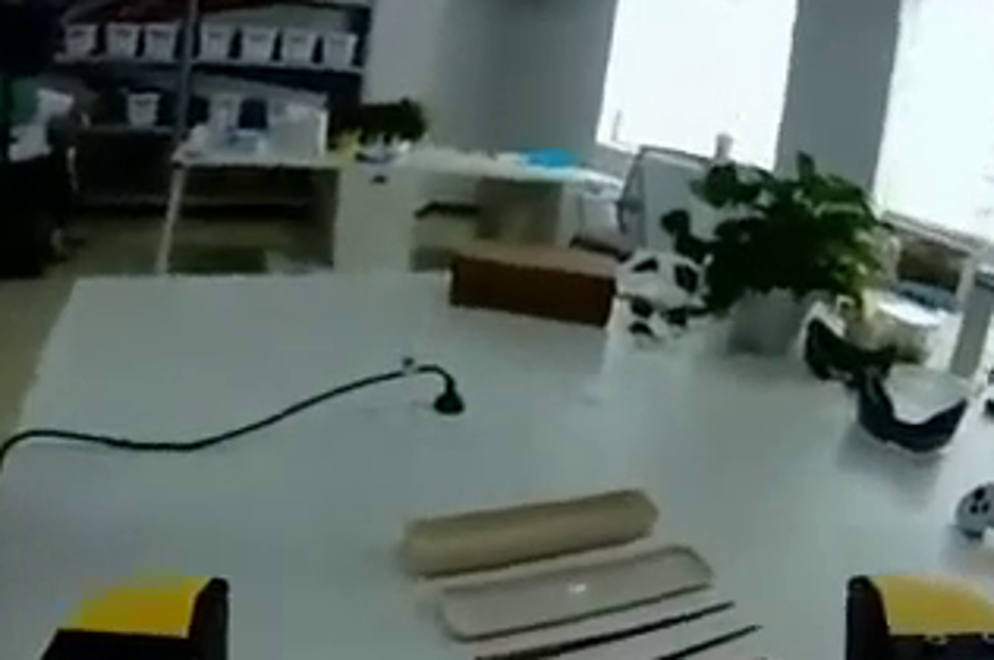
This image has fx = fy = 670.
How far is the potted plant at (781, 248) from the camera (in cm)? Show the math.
True size ≈ 30.0 cm
Edge pixels: (721, 164), (817, 297)
Size in pixels = √((817 − 721)² + (297 − 164)²) = 164 px
Distance from the camera = focal length × true size ÷ size in pixels = 670 × 30.0 ÷ 164 = 122.6 cm
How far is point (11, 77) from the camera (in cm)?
287.4
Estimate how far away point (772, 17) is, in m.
3.545
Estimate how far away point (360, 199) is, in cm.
311.4
